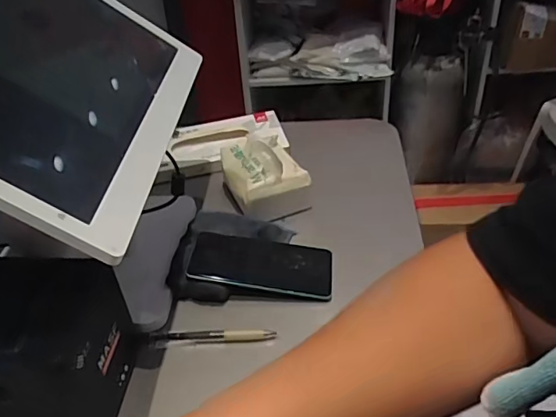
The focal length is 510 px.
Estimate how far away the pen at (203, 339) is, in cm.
53.3
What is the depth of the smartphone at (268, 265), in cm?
58.4
